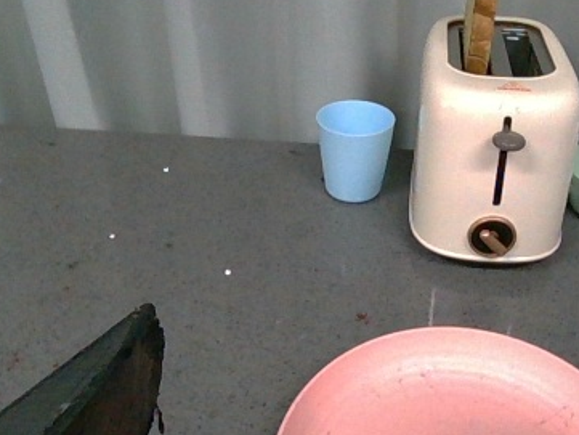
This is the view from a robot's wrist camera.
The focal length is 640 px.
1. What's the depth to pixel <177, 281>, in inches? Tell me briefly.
Pixel <177, 281> has a depth from the camera of 21.6 inches.
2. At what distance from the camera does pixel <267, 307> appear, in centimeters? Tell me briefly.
Pixel <267, 307> appears at a camera distance of 51.7 centimeters.
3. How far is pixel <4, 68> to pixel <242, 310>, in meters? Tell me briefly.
Measured point to point, pixel <4, 68> and pixel <242, 310> are 0.494 meters apart.
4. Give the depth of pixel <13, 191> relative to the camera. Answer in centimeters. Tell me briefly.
Looking through the camera, pixel <13, 191> is about 68.5 centimeters away.
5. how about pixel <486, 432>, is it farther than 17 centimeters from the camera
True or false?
True
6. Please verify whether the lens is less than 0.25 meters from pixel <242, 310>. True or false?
False
